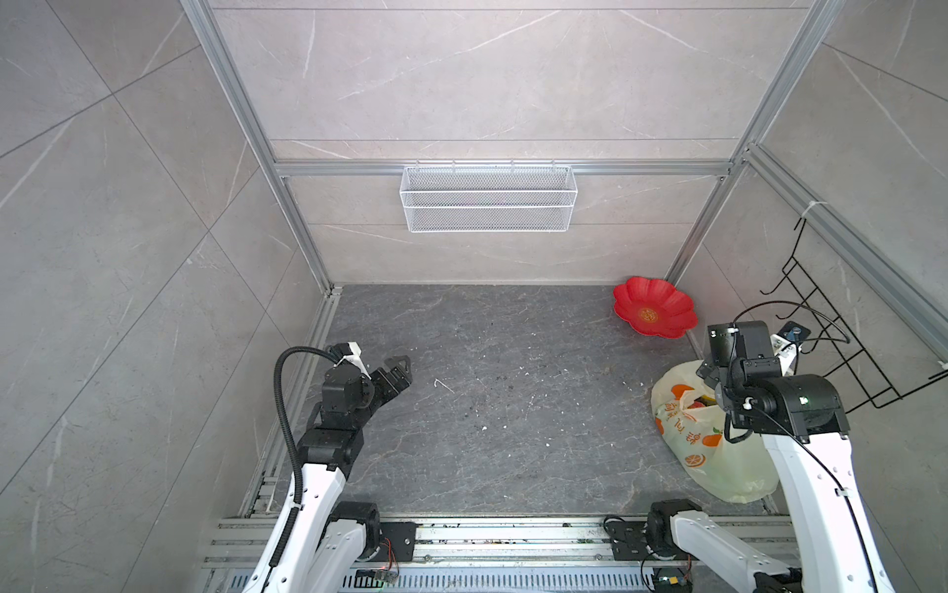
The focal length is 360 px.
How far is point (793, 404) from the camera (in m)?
0.395
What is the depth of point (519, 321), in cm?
113.3
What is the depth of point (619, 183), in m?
0.995
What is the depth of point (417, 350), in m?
1.064
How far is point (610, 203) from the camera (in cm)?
103.9
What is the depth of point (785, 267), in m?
0.803
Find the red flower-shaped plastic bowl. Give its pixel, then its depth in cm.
(651, 307), 116.8 cm
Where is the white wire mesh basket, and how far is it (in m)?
(510, 203), 0.957 m
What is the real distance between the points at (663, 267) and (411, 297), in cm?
86.5
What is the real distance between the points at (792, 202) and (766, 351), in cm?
49.0
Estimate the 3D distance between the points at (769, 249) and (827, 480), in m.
0.677
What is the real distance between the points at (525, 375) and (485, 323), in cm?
21.4
